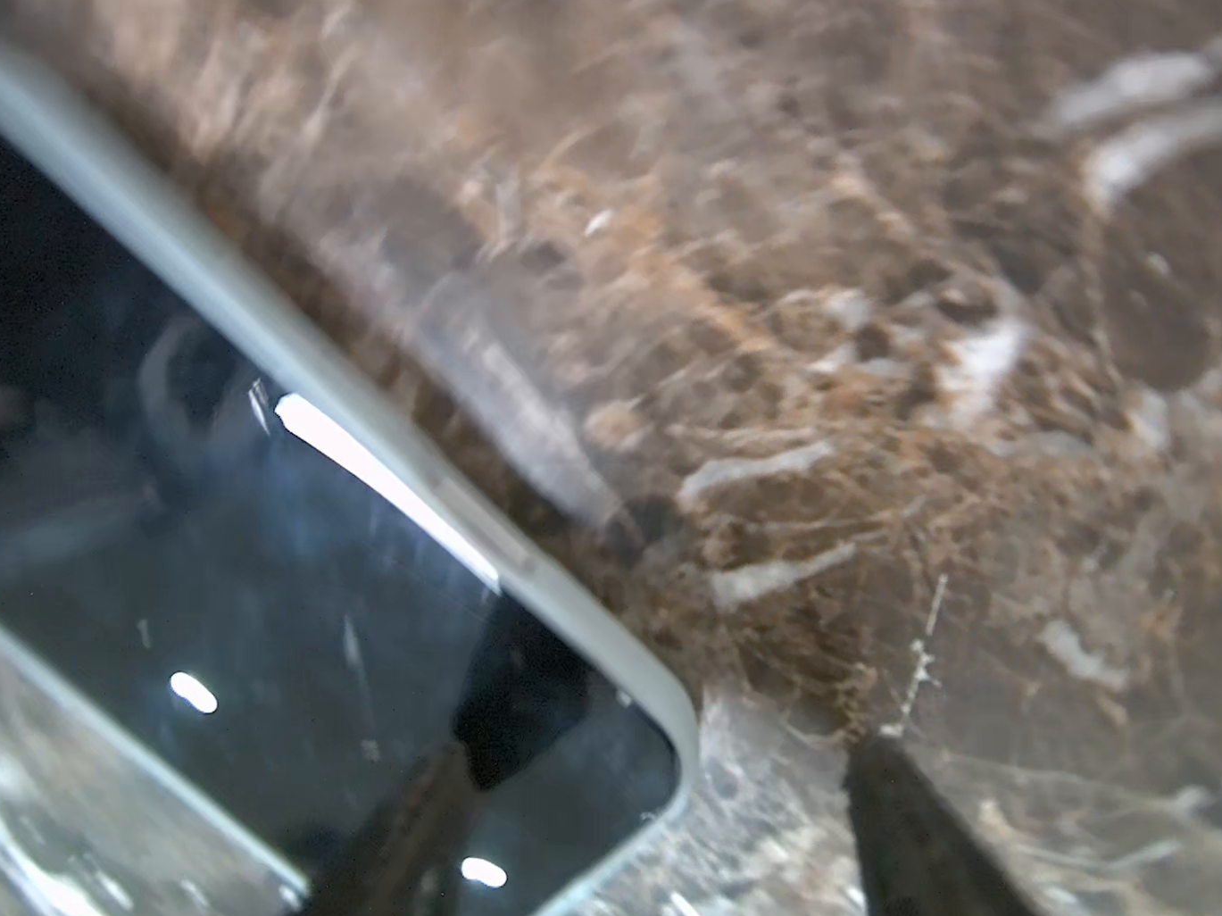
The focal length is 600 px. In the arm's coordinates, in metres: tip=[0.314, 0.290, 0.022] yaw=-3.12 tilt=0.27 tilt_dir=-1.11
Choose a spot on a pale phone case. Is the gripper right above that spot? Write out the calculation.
Pale phone case: pixel (269, 336)
Spot straight below the gripper: (655, 773)
Gap right in the image ≈ -0.053 m
Gap up in the image ≈ 0.063 m
Image right, in the arm's axes = (cos(yaw), sin(yaw)) = (cos(-3.12), sin(-3.12)) = (-1.000, -0.022)
Image up, in the arm's axes = (-sin(yaw), cos(yaw)) = (0.022, -1.000)
Move = gap right * image right + gap up * image up = -0.053 * (-1.000, -0.022) + 0.063 * (0.022, -1.000) = (0.054, -0.062) m
Goal = tip + move = (0.314, 0.290) + (0.054, -0.062) = (0.368, 0.228) m
Distance to move = sqrt(0.054^2 + (-0.062)^2) = 0.082 m
Lined up (within 0.02 m)? 0.082 >= 0.02, so no
